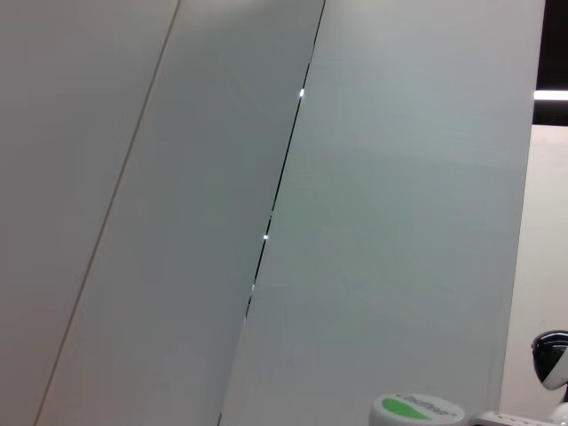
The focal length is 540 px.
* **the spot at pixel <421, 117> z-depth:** 0.929 m
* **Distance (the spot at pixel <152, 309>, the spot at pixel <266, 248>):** 0.316 m
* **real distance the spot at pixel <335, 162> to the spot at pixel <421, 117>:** 0.163 m
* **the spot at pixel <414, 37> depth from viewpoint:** 0.982 m
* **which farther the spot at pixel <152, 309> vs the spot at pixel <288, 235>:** the spot at pixel <288, 235>
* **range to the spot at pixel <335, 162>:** 0.946 m
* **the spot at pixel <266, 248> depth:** 0.929 m
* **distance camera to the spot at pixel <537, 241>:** 2.832 m
